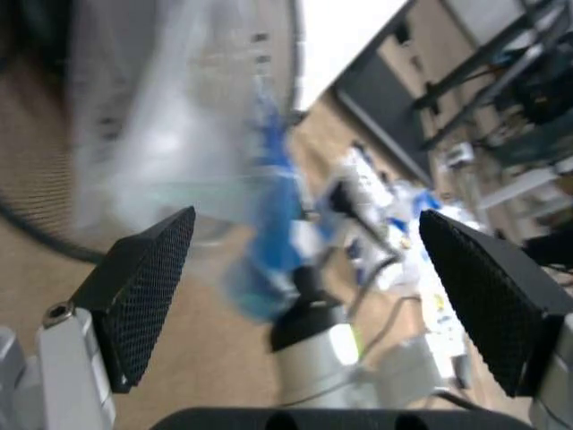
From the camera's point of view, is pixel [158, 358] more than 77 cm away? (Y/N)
N
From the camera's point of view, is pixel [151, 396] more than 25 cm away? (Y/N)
Y
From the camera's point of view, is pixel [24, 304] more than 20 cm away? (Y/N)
Y
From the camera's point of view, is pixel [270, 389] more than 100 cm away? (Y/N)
N
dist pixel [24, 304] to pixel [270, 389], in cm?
~42.2 cm
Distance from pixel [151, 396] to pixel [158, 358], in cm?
~4.3 cm
